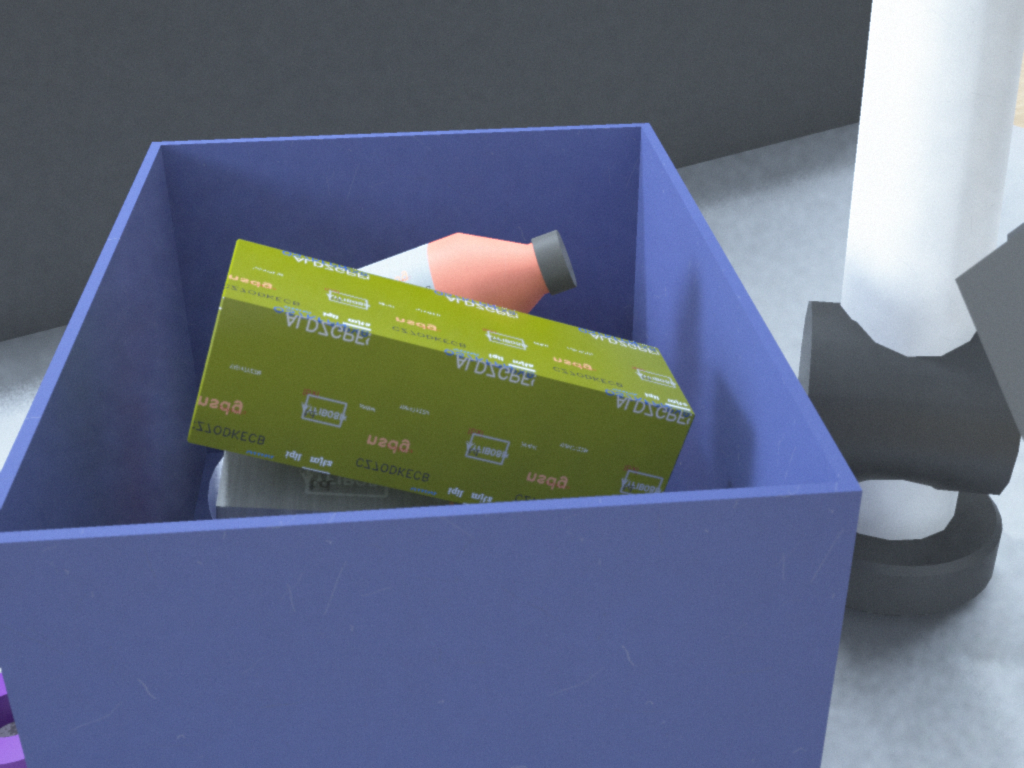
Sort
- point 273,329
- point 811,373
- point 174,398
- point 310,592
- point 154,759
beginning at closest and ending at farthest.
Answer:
1. point 310,592
2. point 154,759
3. point 273,329
4. point 811,373
5. point 174,398

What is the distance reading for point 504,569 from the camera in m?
0.445

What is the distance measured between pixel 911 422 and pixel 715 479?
0.119 metres

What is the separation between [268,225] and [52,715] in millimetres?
398

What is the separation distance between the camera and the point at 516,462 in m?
0.545

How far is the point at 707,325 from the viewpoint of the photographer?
63.5 centimetres

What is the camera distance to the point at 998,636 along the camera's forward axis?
2.313 ft

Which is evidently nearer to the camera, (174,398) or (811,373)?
(811,373)

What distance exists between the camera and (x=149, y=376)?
2.276 ft

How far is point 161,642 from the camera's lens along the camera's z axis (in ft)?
1.466

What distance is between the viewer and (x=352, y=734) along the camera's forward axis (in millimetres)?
476

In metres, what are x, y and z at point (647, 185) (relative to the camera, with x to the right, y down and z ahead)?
(0.082, -0.119, 0.773)

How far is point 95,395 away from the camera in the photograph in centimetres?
57.5

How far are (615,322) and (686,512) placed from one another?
41.7 cm

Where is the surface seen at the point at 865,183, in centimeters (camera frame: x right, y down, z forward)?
(18.6, -10.6, 67.8)

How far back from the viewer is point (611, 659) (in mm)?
470

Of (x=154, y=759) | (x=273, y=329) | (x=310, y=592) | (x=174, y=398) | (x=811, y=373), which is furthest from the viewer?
(x=174, y=398)

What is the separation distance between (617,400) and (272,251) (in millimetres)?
165

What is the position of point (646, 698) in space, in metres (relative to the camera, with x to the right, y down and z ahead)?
(0.050, 0.118, 0.481)

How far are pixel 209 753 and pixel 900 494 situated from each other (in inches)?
16.08

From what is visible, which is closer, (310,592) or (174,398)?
(310,592)

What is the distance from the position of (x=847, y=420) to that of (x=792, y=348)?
1.059ft

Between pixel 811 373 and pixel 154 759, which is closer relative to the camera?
pixel 154 759
